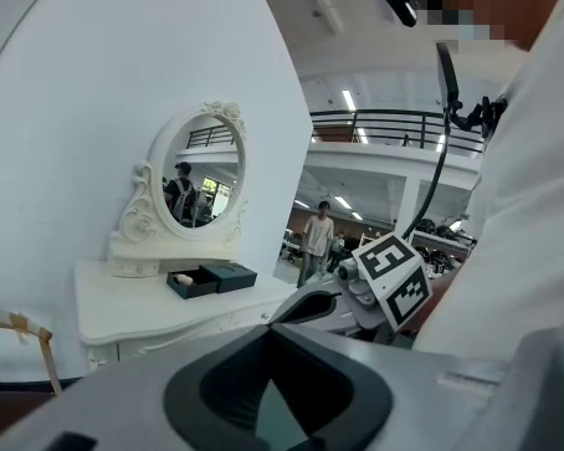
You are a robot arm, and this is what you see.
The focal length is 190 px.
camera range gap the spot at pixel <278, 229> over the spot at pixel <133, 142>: 1.033 m.
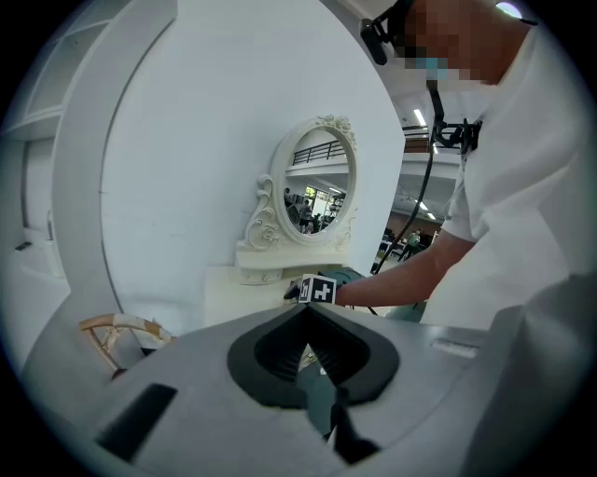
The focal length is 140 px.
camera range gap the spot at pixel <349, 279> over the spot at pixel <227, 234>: 0.095 m.
